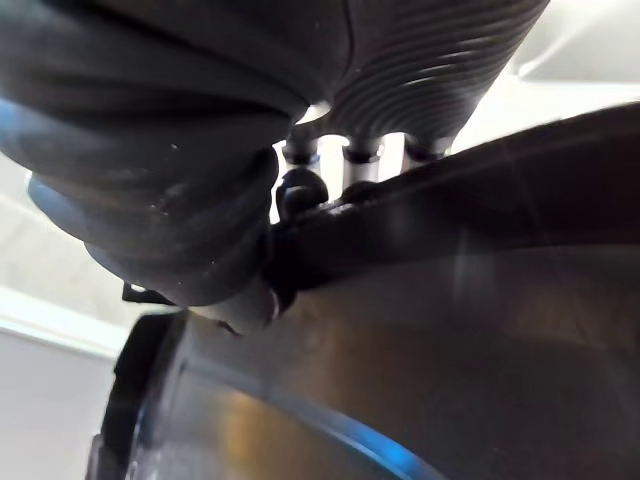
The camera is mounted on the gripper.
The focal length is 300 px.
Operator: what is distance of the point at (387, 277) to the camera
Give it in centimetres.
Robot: 8.8
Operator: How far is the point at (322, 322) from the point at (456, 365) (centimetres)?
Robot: 5.3
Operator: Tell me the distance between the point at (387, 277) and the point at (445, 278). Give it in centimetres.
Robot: 1.8
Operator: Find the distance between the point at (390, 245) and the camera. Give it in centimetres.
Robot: 8.3
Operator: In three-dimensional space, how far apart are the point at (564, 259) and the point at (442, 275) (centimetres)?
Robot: 4.1
